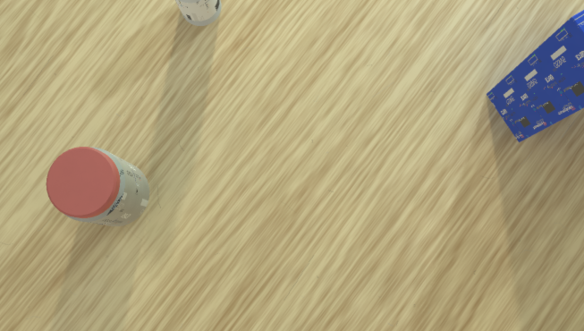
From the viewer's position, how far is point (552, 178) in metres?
0.668

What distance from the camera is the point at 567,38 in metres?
0.483

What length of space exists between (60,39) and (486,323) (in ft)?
1.862

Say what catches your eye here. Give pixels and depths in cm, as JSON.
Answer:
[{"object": "jar", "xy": [97, 187], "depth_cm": 55.9}, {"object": "box", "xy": [583, 60], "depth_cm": 48.0}]

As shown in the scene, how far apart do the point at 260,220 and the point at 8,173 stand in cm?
28.9

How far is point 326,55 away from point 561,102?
256 millimetres

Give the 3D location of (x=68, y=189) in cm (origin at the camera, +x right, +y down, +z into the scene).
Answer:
(-20.5, 2.2, 55.9)

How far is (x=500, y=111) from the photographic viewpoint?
2.207 ft

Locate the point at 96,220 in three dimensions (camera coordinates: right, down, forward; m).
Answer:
(-0.184, 0.052, 0.575)

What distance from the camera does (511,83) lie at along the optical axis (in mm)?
613

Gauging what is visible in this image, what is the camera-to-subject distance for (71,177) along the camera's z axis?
561 mm

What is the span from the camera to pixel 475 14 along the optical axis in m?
0.697

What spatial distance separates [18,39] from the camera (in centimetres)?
70.5

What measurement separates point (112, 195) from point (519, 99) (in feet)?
1.331

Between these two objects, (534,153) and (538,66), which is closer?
(538,66)

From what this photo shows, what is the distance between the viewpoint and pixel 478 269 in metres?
0.656
